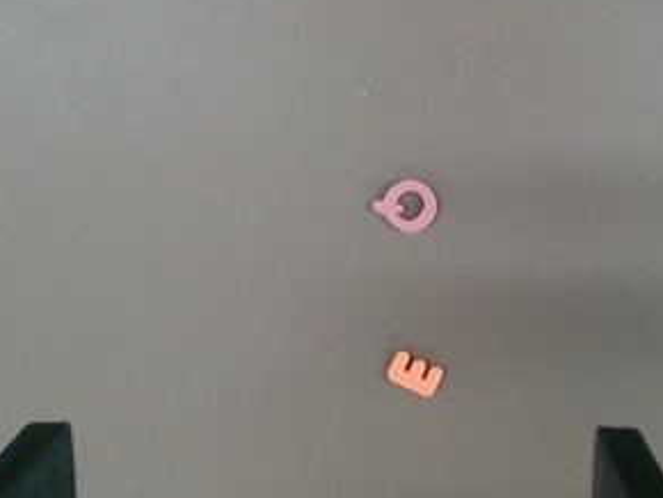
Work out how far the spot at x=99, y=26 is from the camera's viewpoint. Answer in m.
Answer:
0.541 m
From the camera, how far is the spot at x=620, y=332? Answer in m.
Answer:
0.571 m
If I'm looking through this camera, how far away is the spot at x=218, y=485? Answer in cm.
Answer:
59.2 cm
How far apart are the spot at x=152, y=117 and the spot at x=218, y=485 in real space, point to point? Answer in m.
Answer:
0.238 m
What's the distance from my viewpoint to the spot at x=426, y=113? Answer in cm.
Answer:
54.8 cm
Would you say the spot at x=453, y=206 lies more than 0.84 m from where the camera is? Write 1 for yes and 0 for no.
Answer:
0
